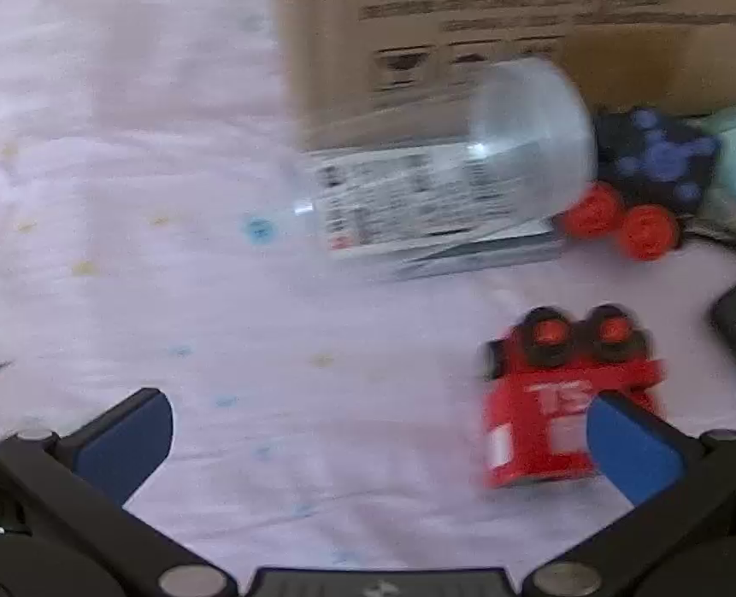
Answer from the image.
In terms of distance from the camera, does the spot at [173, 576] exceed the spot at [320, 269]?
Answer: no
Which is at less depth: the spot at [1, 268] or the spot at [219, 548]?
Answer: the spot at [219, 548]
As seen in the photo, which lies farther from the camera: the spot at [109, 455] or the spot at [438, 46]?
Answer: the spot at [438, 46]
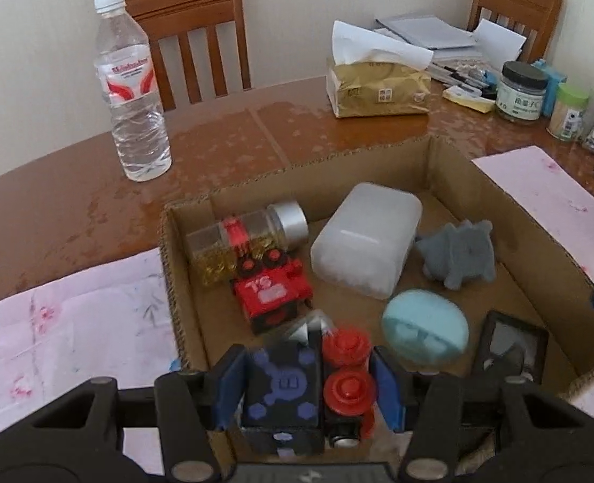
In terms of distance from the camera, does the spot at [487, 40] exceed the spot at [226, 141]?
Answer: yes
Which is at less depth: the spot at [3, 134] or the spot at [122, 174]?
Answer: the spot at [122, 174]
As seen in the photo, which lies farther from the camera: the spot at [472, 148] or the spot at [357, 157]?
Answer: the spot at [472, 148]
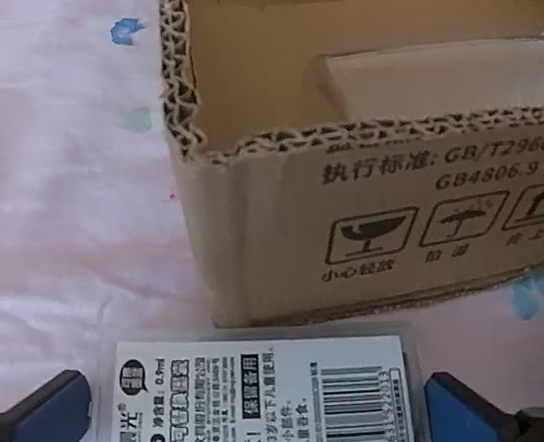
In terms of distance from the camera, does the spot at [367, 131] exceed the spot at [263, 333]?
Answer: no
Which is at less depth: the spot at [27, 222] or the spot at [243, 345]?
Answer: the spot at [243, 345]
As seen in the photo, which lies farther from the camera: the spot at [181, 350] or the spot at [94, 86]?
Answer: the spot at [94, 86]
